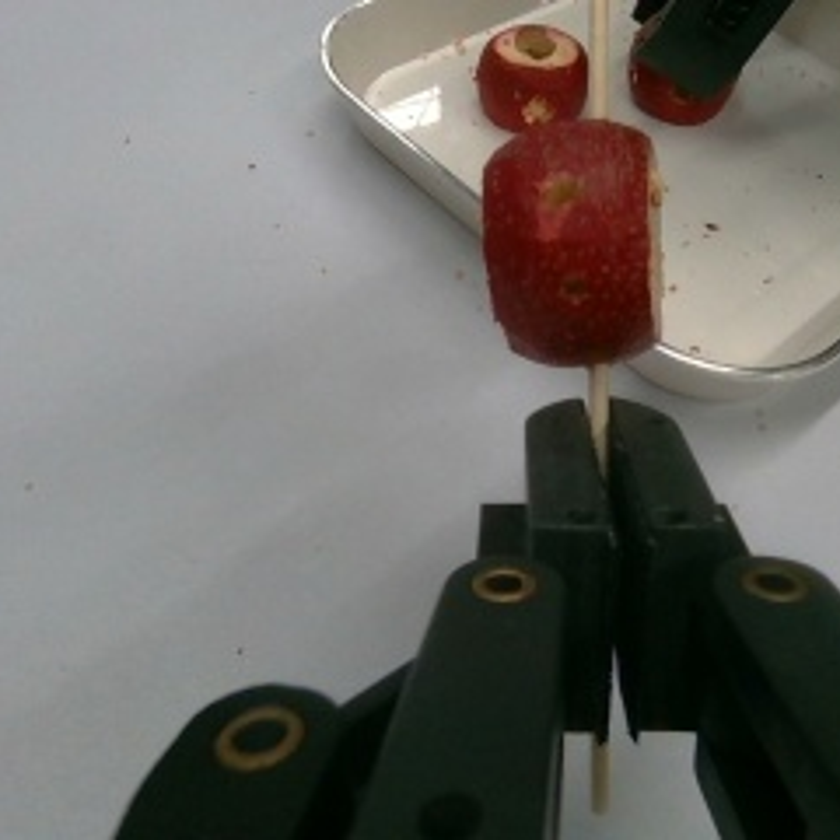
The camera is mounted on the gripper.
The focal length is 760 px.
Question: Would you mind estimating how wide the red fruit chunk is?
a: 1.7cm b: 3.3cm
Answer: a

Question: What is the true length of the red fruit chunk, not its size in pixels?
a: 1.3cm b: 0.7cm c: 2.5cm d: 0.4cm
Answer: c

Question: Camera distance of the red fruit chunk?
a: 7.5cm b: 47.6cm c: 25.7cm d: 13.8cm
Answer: a

